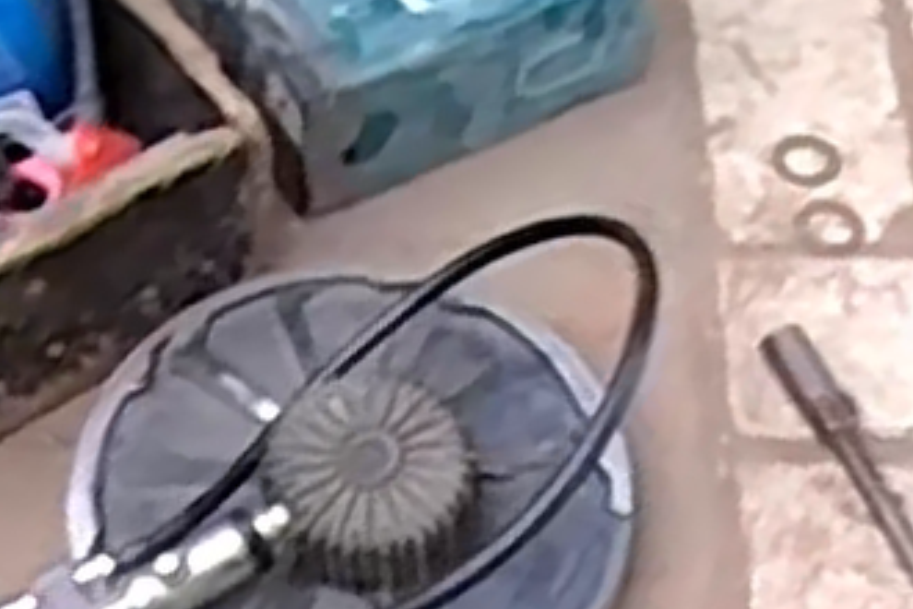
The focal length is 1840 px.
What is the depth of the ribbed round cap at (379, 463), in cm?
63.4
